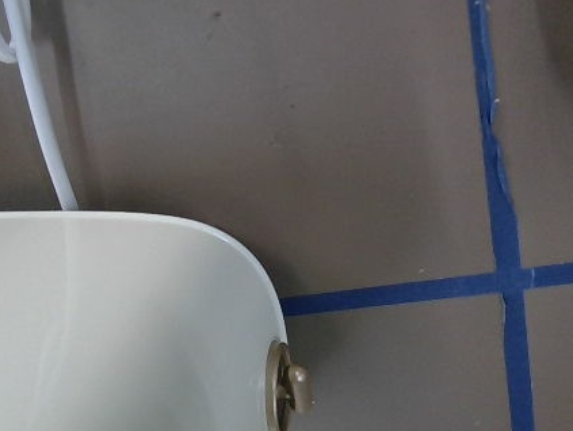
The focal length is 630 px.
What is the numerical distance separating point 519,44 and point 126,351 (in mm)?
168

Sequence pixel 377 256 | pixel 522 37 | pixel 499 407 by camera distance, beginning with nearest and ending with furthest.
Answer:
1. pixel 522 37
2. pixel 377 256
3. pixel 499 407

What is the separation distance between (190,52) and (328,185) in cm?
7.6

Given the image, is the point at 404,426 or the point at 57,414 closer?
the point at 57,414

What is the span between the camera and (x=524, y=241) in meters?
0.256

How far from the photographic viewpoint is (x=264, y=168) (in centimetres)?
26.0

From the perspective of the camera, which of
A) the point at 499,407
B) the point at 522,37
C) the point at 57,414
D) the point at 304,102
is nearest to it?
the point at 57,414

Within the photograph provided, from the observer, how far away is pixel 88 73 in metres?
0.255

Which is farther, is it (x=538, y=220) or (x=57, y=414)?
(x=538, y=220)

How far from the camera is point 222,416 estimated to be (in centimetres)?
20.1

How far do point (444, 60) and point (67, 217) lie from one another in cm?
16.3

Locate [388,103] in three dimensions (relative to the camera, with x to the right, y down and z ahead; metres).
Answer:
(0.038, -0.042, 0.242)

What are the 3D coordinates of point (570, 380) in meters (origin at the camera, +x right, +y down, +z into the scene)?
(0.124, 0.072, 0.279)

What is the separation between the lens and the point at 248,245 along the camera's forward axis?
0.277m

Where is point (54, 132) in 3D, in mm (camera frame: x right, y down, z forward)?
(-100, -36, 267)

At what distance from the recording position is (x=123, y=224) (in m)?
0.253

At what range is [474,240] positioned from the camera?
0.851 ft

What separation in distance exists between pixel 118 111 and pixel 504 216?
162 mm

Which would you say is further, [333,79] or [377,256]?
[377,256]

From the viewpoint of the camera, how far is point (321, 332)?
0.289 meters

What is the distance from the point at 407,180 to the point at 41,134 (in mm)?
152

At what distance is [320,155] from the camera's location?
25.4 cm
